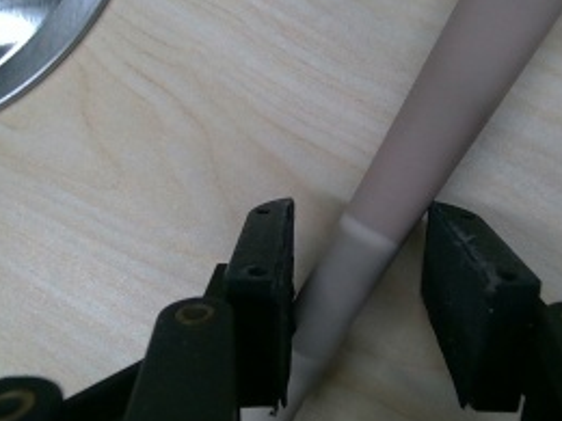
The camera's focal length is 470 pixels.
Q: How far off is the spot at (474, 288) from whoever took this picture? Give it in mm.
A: 69
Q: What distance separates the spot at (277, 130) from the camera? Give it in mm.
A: 121
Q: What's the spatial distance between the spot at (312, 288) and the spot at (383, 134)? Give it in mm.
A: 47
